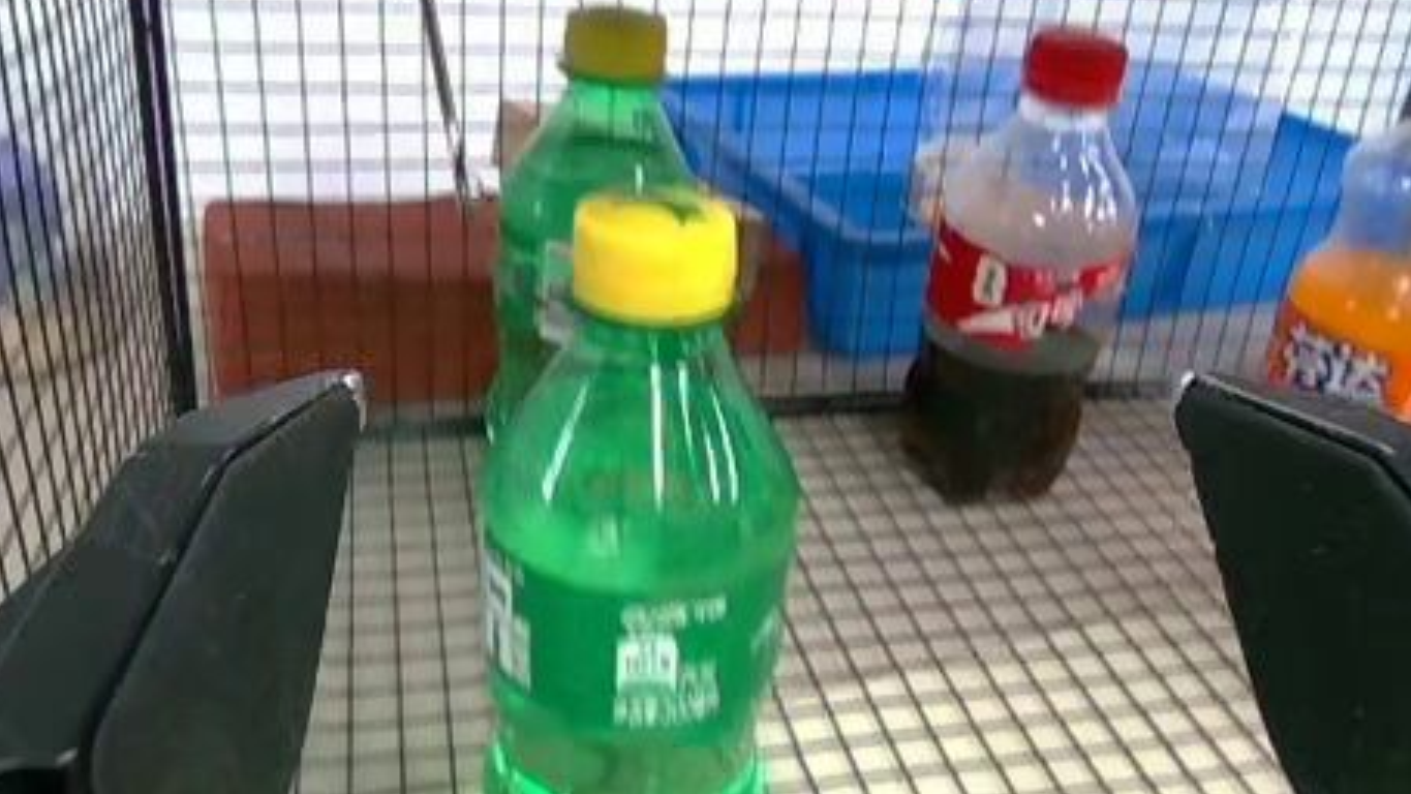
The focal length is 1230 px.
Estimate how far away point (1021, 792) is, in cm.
31.3
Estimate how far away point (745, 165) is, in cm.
55.1
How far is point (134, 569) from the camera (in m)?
0.068
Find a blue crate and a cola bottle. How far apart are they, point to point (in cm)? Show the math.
Blue crate: pixel (1201, 258), depth ~ 54.3 cm
Cola bottle: pixel (1034, 234), depth ~ 37.8 cm
Gap across the image ~ 12.4 cm
Depth gap = 54.3 - 37.8 = 16.5 cm
Straight-line distance = sqrt(gap across the image**2 + depth gap**2) = sqrt(12.4**2 + 16.5**2) = 20.6 cm
